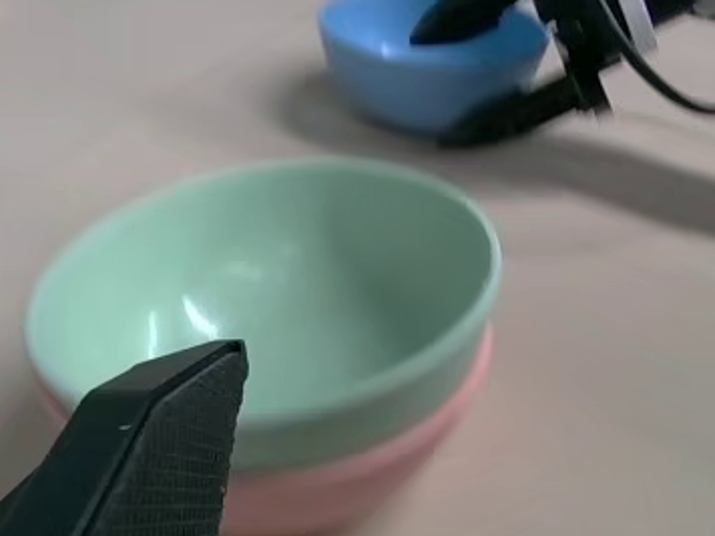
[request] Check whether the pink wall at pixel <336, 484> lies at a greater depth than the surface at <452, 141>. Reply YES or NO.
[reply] NO
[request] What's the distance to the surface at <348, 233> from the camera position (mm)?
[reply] Around 281 millimeters
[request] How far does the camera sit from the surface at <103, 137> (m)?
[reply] Around 0.435 meters
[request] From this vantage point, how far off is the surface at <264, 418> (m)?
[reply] Around 0.176 meters
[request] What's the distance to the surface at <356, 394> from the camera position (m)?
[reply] Around 0.180 meters
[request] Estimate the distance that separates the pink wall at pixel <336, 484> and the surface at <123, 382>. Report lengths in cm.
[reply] Around 11.9 centimeters
